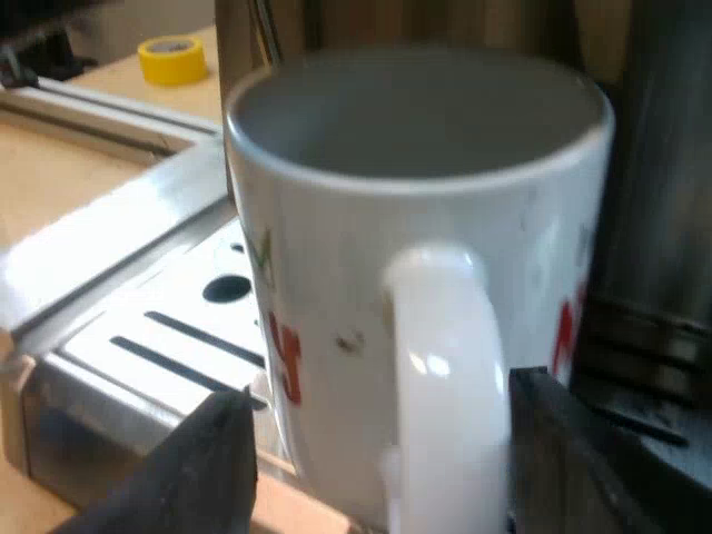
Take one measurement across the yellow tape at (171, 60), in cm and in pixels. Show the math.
Real span ≈ 5.4 cm
Opposite edges: (140, 64), (203, 56)
Span in the image = √((203 − 140)² + (64 − 56)²) = 64 px
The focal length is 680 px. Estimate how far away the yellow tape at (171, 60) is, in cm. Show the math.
Depth = focal length × real span ÷ span in the image = 680 × 5.4 ÷ 64 = 57.4 cm
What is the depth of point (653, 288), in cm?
22.5
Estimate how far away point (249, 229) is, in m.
0.144
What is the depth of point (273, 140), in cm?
15.6
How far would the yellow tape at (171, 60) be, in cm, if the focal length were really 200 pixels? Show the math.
Depth = focal length × real span ÷ span in the image = 200 × 5.4 ÷ 64 = 16.9 cm
